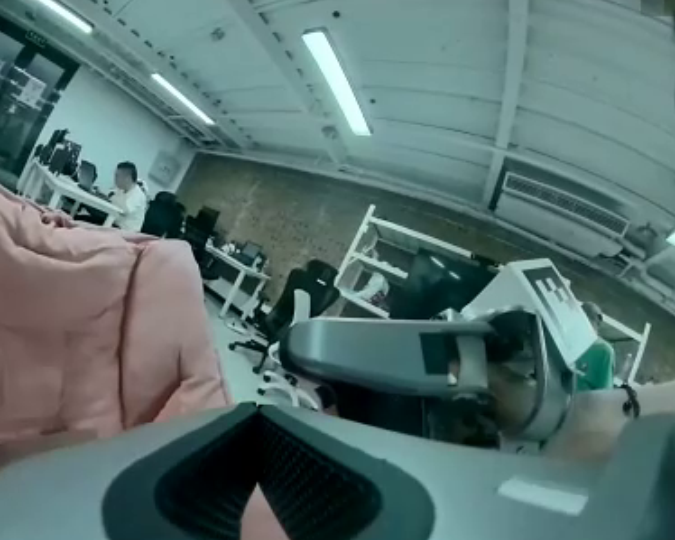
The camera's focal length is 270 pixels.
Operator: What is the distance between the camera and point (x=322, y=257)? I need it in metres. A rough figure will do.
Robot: That's 3.95m.
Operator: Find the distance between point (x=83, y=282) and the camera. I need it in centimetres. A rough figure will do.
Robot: Around 33cm.
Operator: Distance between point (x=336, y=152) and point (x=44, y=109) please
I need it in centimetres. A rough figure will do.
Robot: Straight line: 498cm.
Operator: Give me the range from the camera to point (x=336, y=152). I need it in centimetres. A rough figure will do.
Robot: 391cm.
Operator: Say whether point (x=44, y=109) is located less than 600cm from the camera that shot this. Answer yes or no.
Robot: Yes
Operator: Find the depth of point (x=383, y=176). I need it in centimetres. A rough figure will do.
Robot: Somewhere near 397cm.
